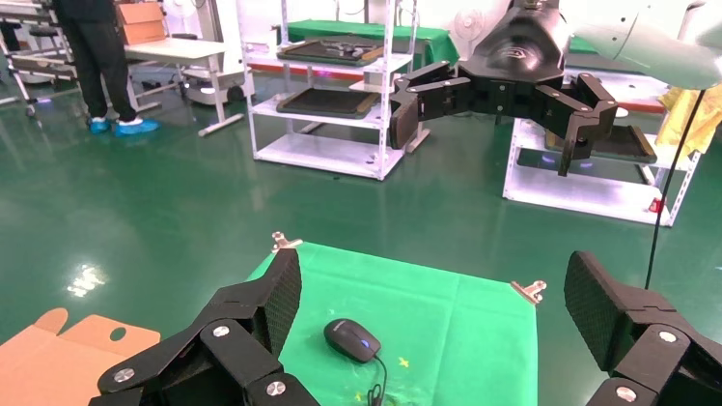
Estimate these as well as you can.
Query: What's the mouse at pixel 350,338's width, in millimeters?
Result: approximately 55 millimeters
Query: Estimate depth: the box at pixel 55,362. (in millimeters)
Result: approximately 619 millimeters
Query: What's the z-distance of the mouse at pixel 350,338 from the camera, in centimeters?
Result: approximately 72.3 centimeters
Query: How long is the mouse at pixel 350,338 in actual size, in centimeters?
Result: approximately 9.9 centimeters
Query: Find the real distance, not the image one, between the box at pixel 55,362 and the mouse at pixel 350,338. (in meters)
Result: approximately 0.438 meters
